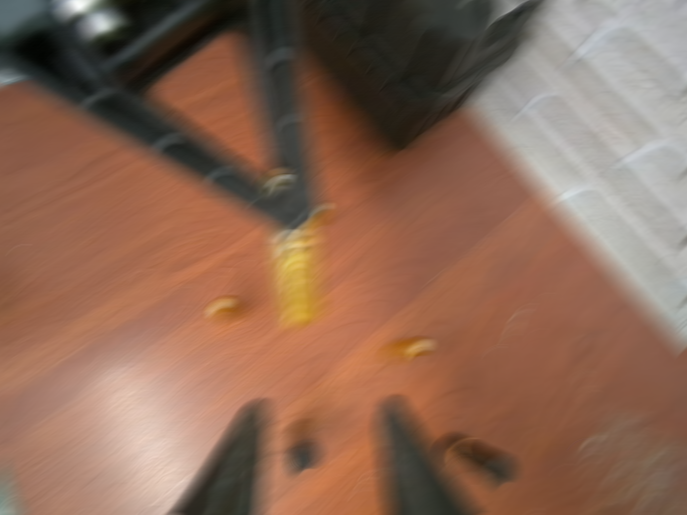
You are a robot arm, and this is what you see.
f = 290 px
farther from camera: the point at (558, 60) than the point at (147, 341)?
Yes.
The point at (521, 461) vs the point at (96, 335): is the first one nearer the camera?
No.
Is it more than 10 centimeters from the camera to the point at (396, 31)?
Yes.
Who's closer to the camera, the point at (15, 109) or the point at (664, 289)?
That's the point at (15, 109).
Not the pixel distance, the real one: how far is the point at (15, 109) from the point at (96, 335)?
They're about 30.2 centimeters apart.
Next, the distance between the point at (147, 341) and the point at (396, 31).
The distance is about 40.4 centimeters.
